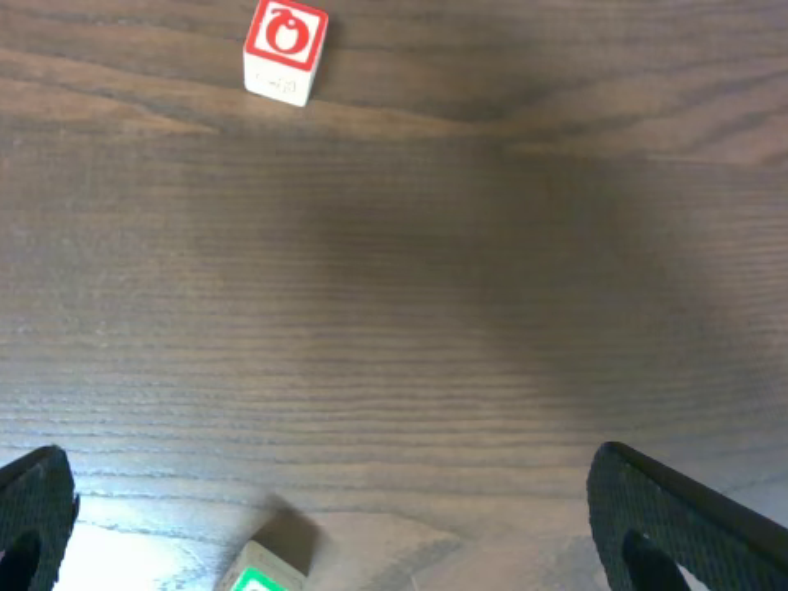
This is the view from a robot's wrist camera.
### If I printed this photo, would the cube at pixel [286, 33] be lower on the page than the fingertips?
No

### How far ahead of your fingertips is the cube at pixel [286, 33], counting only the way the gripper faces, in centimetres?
17.4

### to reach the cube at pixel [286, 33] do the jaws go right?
No

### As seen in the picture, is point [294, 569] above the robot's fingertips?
No

